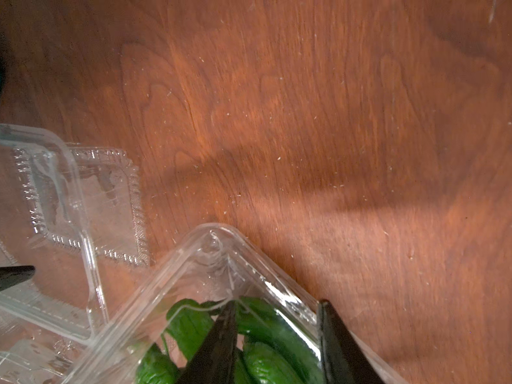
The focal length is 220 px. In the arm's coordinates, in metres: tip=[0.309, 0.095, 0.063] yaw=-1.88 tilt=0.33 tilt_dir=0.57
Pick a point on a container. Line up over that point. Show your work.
Container: pixel (216, 268)
Spot straight below the gripper: (305, 253)
Gap right in the image ≈ -0.069 m
Gap up in the image ≈ -0.022 m
Image right, in the arm's axes = (cos(yaw), sin(yaw)) = (cos(-1.88), sin(-1.88)) = (-0.304, -0.953)
Image up, in the arm's axes = (-sin(yaw), cos(yaw)) = (0.953, -0.304)
Move = gap right × image right + gap up × image up = -0.069 × (-0.304, -0.953) + (-0.022) × (0.953, -0.304) = (0.000, 0.072) m
New position = tip + move = (0.309, 0.095) + (0.000, 0.072) = (0.309, 0.167) m
Length of the move = √(0.000² + 0.072²) = 0.072 m
Lined up before moving (within 0.02 m)? 0.072 ≥ 0.02, so no
